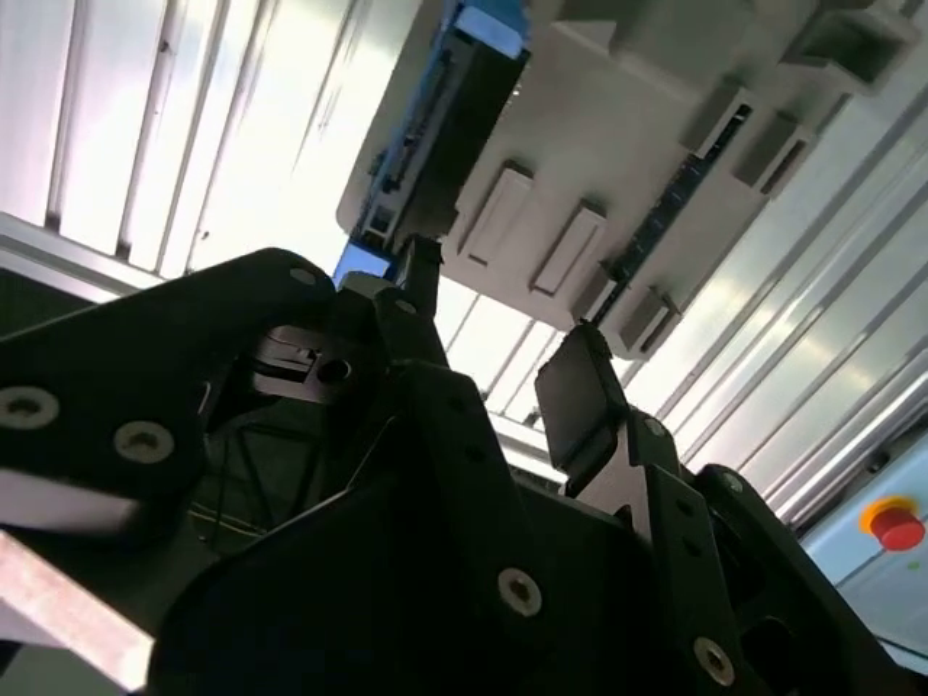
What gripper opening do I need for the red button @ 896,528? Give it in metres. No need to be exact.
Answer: Approx. 0.03 metres
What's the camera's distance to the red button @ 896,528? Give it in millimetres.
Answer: Approx. 386 millimetres
